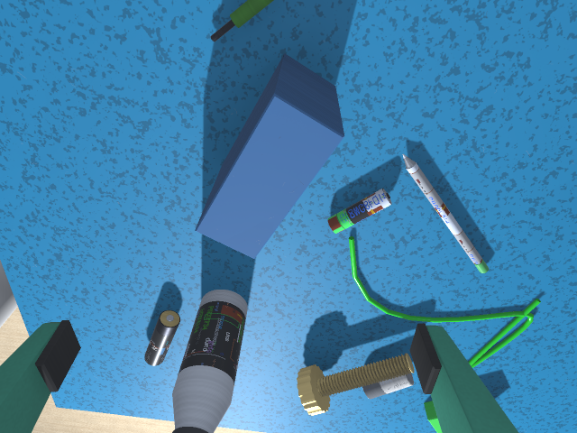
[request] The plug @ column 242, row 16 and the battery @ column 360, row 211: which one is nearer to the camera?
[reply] plug
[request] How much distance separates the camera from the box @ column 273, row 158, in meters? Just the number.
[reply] 0.195
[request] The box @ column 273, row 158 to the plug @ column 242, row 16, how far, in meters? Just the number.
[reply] 0.097
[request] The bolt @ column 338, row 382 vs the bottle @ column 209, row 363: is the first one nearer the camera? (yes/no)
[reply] No
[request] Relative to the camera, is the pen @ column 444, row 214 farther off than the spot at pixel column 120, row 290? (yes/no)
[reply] No
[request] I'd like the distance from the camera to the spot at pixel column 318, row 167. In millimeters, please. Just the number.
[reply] 196
